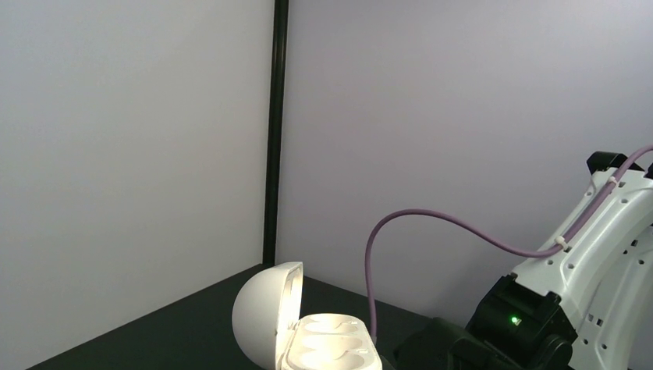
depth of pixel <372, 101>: 85.9 centimeters.
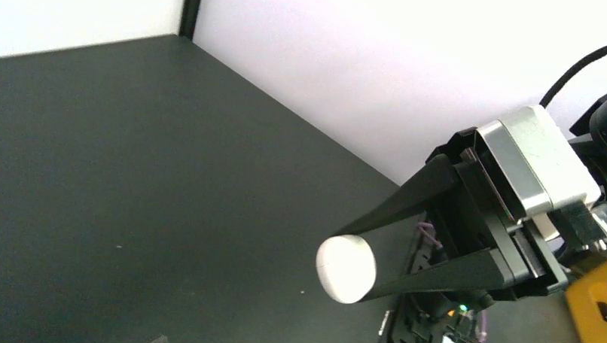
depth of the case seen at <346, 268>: 19.6 centimeters.
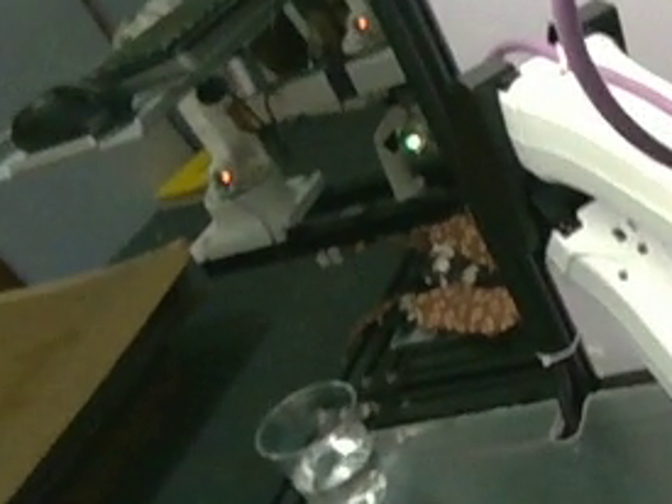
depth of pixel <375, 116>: 148.9 centimeters.
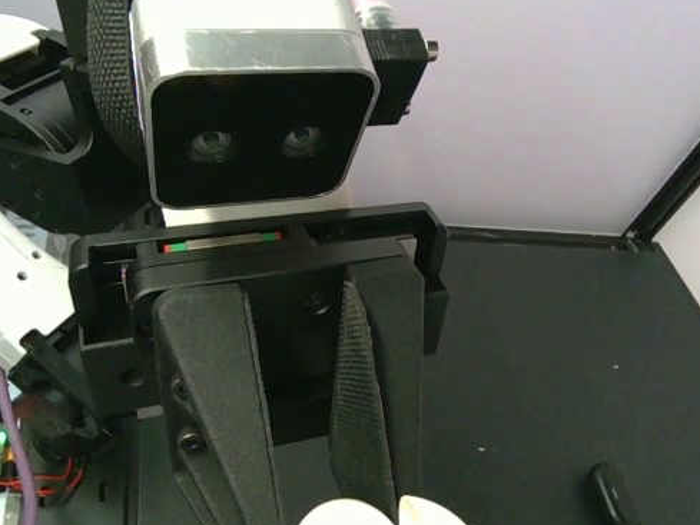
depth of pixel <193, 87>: 10.1 centimeters.
